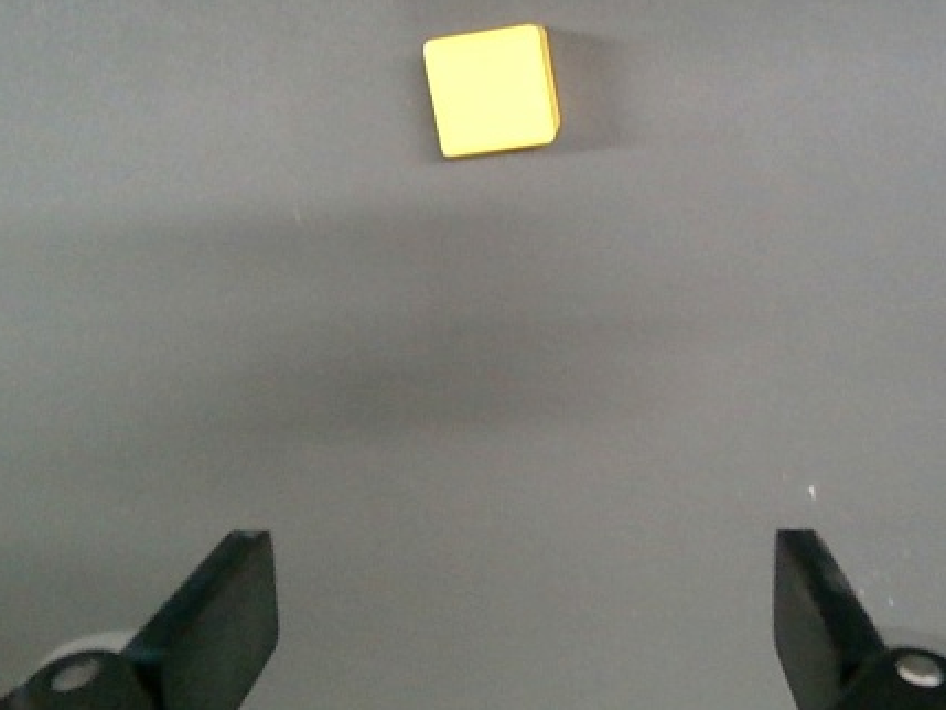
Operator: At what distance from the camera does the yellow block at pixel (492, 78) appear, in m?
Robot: 0.360 m
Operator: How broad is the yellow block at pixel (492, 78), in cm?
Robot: 5.1 cm
